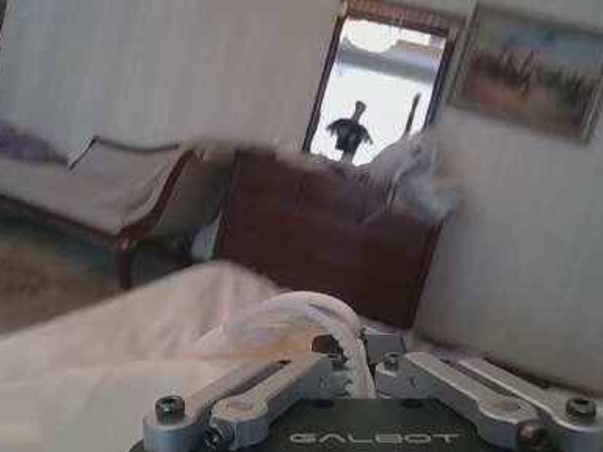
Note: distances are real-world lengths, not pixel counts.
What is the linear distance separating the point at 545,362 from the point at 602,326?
36.4 centimetres

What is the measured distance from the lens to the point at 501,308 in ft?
11.322

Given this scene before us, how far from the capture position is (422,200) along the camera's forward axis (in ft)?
9.923

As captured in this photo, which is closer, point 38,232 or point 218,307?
point 218,307

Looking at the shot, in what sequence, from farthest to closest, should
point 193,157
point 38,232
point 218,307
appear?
point 38,232 → point 193,157 → point 218,307

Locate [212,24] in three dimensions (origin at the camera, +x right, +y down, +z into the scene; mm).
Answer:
(-553, -1257, 3790)

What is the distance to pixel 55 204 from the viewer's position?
3.327 meters

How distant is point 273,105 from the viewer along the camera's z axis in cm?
372.3

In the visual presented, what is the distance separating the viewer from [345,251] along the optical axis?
317.2 centimetres

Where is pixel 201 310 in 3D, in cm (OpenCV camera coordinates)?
(-23.5, 19.8, 146.2)

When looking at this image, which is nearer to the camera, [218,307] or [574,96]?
[218,307]

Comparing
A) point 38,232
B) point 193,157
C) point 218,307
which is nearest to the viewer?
point 218,307

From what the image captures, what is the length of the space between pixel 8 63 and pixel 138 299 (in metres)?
3.516

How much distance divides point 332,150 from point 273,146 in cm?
40.6

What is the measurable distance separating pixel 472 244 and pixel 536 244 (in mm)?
347

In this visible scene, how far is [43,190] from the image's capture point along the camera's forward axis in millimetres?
3363

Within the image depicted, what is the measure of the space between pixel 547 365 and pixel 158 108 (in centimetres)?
280.8

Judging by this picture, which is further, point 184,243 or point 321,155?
point 184,243

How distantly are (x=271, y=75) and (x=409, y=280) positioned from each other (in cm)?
152.3

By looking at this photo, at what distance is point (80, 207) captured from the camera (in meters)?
3.290

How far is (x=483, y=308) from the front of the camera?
3481 millimetres

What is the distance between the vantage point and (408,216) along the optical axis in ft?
10.032

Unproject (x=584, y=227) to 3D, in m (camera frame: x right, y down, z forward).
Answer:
(1.536, 0.008, 3.272)
